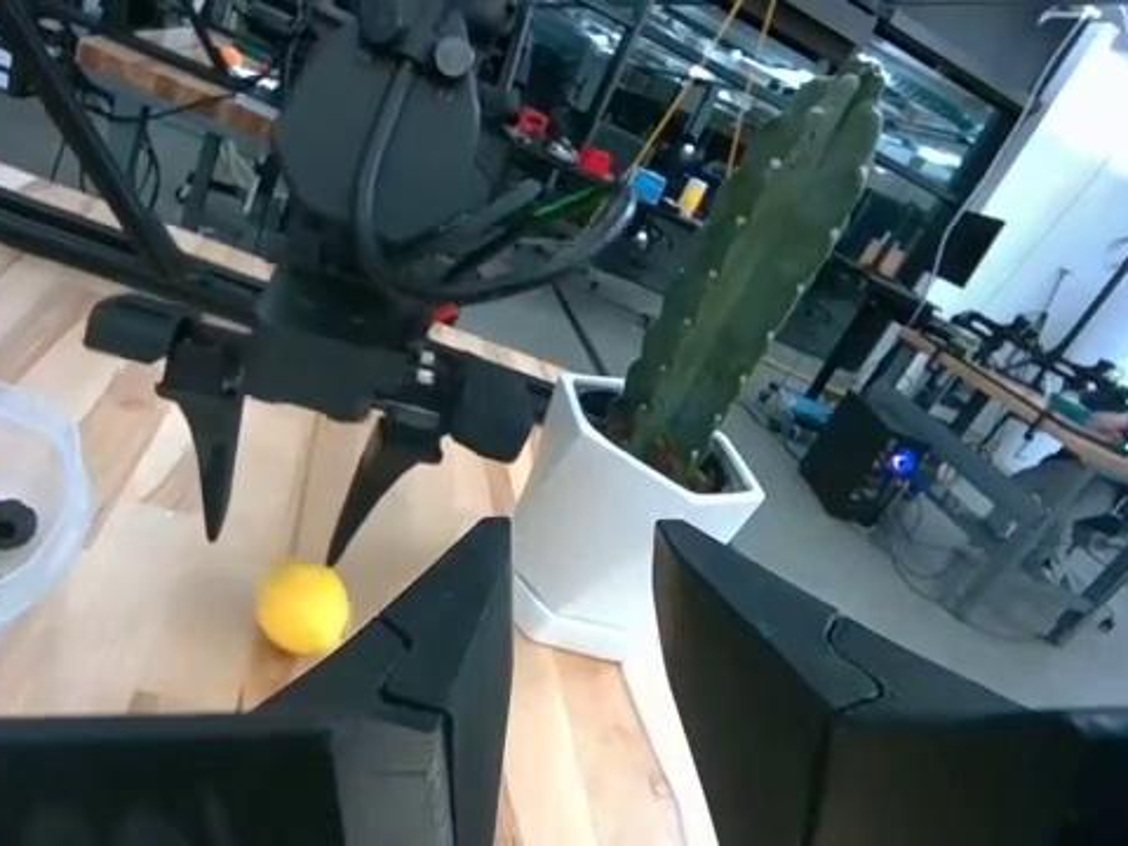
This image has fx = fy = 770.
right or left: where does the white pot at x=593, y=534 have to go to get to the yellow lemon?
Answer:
left
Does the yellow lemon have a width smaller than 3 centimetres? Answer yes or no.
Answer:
no
